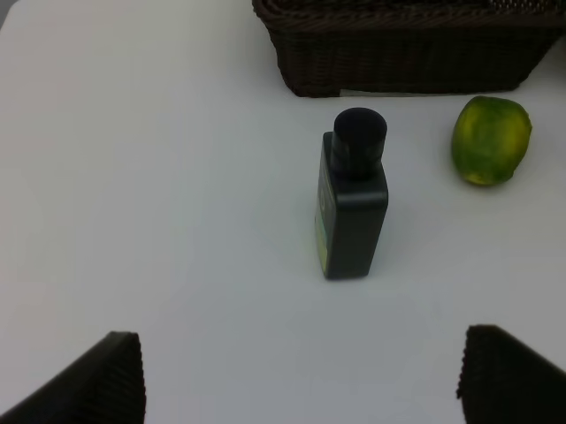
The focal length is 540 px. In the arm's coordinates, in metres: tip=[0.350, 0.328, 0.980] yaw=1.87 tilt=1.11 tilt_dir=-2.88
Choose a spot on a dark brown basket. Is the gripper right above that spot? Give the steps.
Dark brown basket: at (376, 46)
Where the gripper would land: below the image
Error right in the image ≈ 0.087 m
Error up in the image ≈ 0.359 m
Image right, in the arm's axes = (cos(yaw), sin(yaw)) = (cos(1.87), sin(1.87)) = (-0.295, 0.956)
Image up, in the arm's axes = (-sin(yaw), cos(yaw)) = (-0.956, -0.295)
Move = error right × image right + error up × image up = 0.087 × (-0.295, 0.956) + 0.359 × (-0.956, -0.295) = (-0.369, -0.023) m
New position = tip + move = (0.350, 0.328) + (-0.369, -0.023) = (-0.019, 0.305) m
Distance to move = √((-0.369)² + (-0.023)²) = 0.370 m
Lined up (within 0.02 m)? 0.370 ≥ 0.02, so no
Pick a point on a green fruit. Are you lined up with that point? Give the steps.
Green fruit: at (492, 130)
Where the gripper would land: below the image
Error right in the image ≈ 0.175 m
Error up in the image ≈ 0.275 m
Image right, in the arm's axes = (cos(yaw), sin(yaw)) = (cos(1.87), sin(1.87)) = (-0.295, 0.956)
Image up, in the arm's axes = (-sin(yaw), cos(yaw)) = (-0.956, -0.295)
Move = error right × image right + error up × image up = 0.175 × (-0.295, 0.956) + 0.275 × (-0.956, -0.295) = (-0.315, 0.086) m
New position = tip + move = (0.350, 0.328) + (-0.315, 0.086) = (0.035, 0.414) m
Distance to move = √((-0.315)² + 0.086²) = 0.327 m
Lined up (within 0.02 m)? 0.327 ≥ 0.02, so no
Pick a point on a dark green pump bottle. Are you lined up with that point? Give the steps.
Dark green pump bottle: at (352, 185)
Where the gripper would land: below the image
Error right in the image ≈ 0.047 m
Error up in the image ≈ 0.174 m
Image right, in the arm's axes = (cos(yaw), sin(yaw)) = (cos(1.87), sin(1.87)) = (-0.295, 0.956)
Image up, in the arm's axes = (-sin(yaw), cos(yaw)) = (-0.956, -0.295)
Move = error right × image right + error up × image up = 0.047 × (-0.295, 0.956) + 0.174 × (-0.956, -0.295) = (-0.180, -0.006) m
New position = tip + move = (0.350, 0.328) + (-0.180, -0.006) = (0.170, 0.322) m
Distance to move = √((-0.180)² + (-0.006)²) = 0.180 m
Lined up (within 0.02 m)? 0.180 ≥ 0.02, so no
